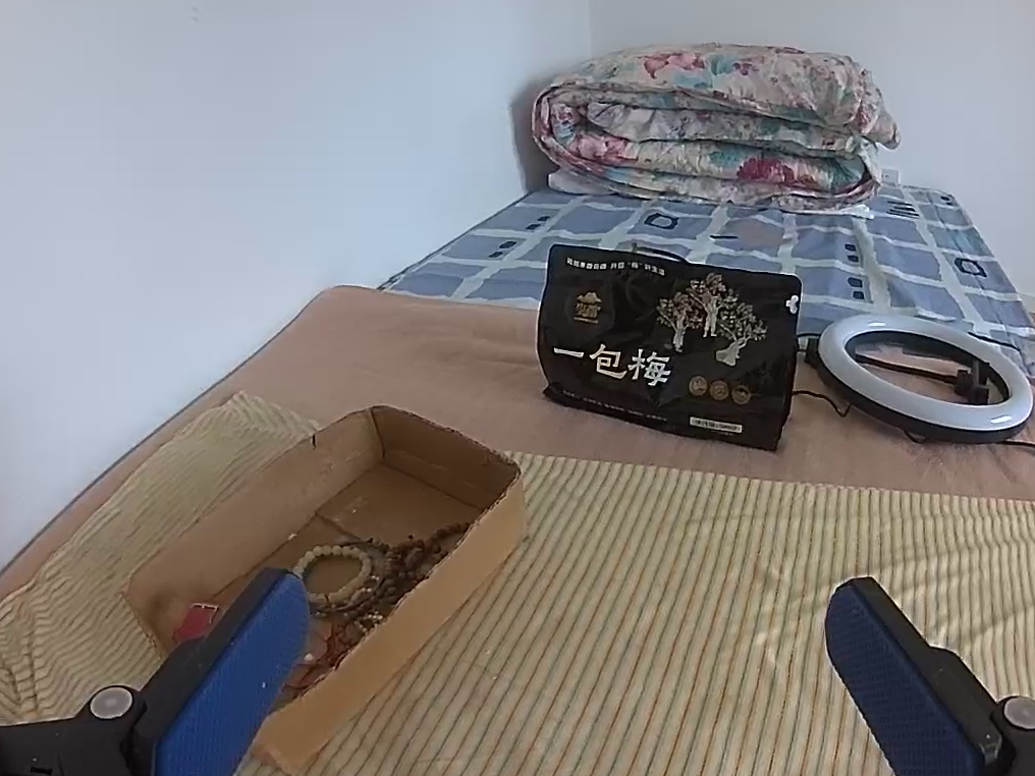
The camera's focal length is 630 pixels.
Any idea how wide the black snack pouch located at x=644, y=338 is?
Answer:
14.9 centimetres
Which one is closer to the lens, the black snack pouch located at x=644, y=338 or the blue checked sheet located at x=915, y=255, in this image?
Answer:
the black snack pouch
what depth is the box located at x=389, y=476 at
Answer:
50.9 centimetres
